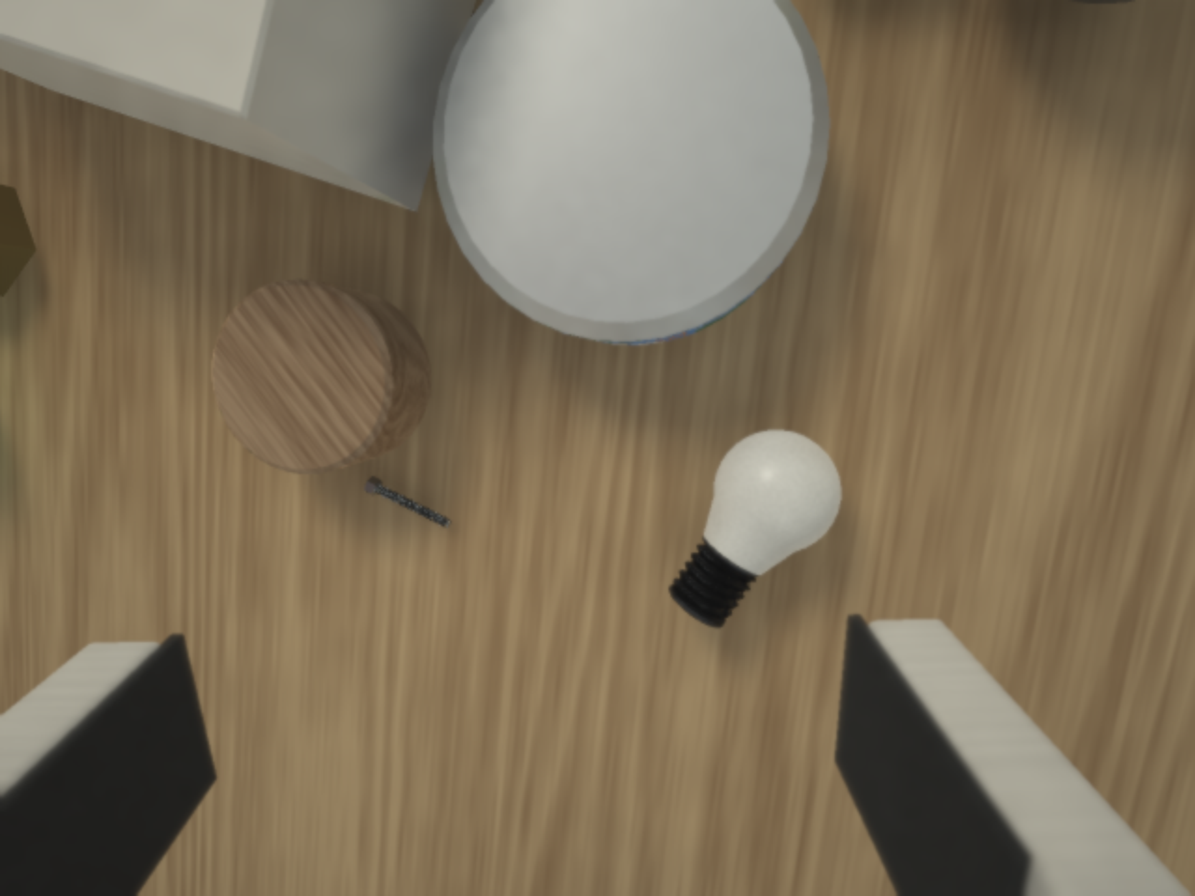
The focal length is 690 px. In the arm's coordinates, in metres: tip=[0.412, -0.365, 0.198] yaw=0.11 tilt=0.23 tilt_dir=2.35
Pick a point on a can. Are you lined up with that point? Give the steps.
Can: pixel (630, 157)
Where the gripper would land: (615, 514)
Error right in the picture ≈ 0.009 m
Error up in the picture ≈ 0.083 m
Picture right, in the arm's axes = (cos(yaw), sin(yaw)) = (cos(0.11), sin(0.11)) = (0.994, 0.110)
Picture up, in the arm's axes = (-sin(yaw), cos(yaw)) = (-0.110, 0.994)
Move = error right × picture right + error up × picture up = 0.009 × (0.994, 0.110) + 0.083 × (-0.110, 0.994) = (0.000, 0.083) m
Target = tip + move = (0.412, -0.365) + (0.000, 0.083) = (0.412, -0.282) m
Length of the move = √(0.000² + 0.083²) = 0.083 m
Lined up (within 0.02 m)? 0.083 ≥ 0.02, so no
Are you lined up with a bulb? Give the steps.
Bulb: pixel (757, 519)
Where the gripper would land: (615, 514)
Error right in the picture ≈ 0.036 m
Error up in the picture ≈ 0.005 m
Picture right, in the arm's axes = (cos(yaw), sin(yaw)) = (cos(0.11), sin(0.11)) = (0.994, 0.110)
Picture up, in the arm's axes = (-sin(yaw), cos(yaw)) = (-0.110, 0.994)
Move = error right × picture right + error up × picture up = 0.036 × (0.994, 0.110) + 0.005 × (-0.110, 0.994) = (0.035, 0.009) m
Target = tip + move = (0.412, -0.365) + (0.035, 0.009) = (0.447, -0.356) m
Length of the move = √(0.035² + 0.009²) = 0.036 m
Lined up (within 0.02 m)? 0.036 ≥ 0.02, so no
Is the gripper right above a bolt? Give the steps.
Bolt: pixel (404, 501)
Where the gripper would land: (615, 514)
Error right in the picture ≈ -0.059 m
Error up in the picture ≈ 0.004 m
Picture right, in the arm's axes = (cos(yaw), sin(yaw)) = (cos(0.11), sin(0.11)) = (0.994, 0.110)
Picture up, in the arm's axes = (-sin(yaw), cos(yaw)) = (-0.110, 0.994)
Move = error right × picture right + error up × picture up = -0.059 × (0.994, 0.110) + 0.004 × (-0.110, 0.994) = (-0.059, -0.003) m
Target = tip + move = (0.412, -0.365) + (-0.059, -0.003) = (0.353, -0.368) m
Length of the move = √((-0.059)² + (-0.003)²) = 0.059 m
Lined up (within 0.02 m)? 0.059 ≥ 0.02, so no
